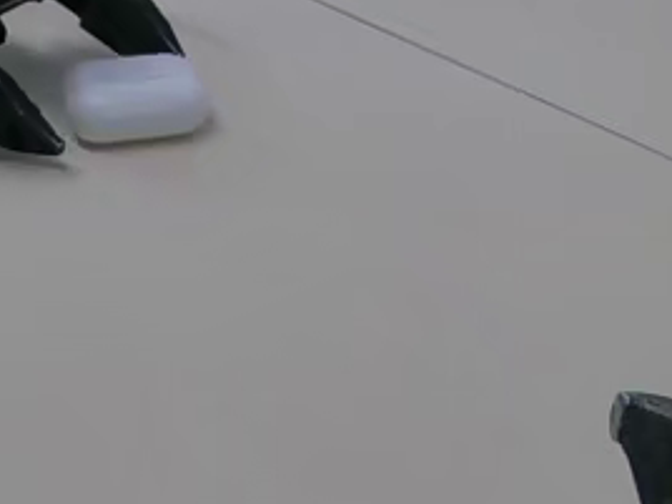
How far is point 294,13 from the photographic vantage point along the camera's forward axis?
1.520 ft

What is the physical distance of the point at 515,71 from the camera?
415 mm

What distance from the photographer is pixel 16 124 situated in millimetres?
330

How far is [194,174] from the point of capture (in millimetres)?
334

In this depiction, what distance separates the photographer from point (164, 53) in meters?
0.382

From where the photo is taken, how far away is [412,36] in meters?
0.444

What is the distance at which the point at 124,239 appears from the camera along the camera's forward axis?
29.8 cm

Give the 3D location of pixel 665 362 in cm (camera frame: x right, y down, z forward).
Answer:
(8.3, 2.9, 26.1)

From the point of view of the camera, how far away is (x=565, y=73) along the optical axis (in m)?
0.414

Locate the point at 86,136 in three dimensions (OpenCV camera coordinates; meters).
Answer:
(-0.089, -0.041, 0.345)

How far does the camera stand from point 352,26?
0.451 meters
